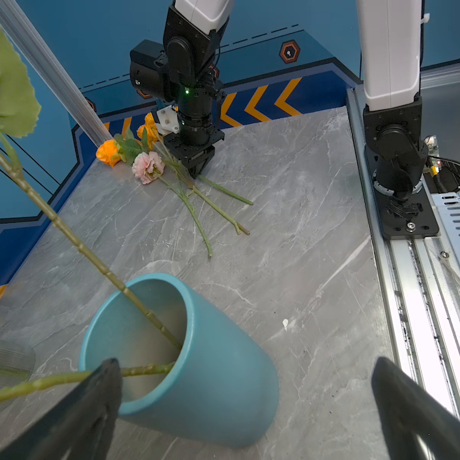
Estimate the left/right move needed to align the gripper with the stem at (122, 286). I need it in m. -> left 0.077
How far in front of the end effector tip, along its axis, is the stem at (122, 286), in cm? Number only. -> 6.9
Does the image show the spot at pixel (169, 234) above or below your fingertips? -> above
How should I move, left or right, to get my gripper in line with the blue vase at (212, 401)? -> left
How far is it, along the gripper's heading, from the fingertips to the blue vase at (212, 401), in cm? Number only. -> 3.6
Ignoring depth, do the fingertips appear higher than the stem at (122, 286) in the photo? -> no
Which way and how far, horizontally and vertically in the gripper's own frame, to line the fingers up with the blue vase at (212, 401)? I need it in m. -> left 0.021, down 0.076
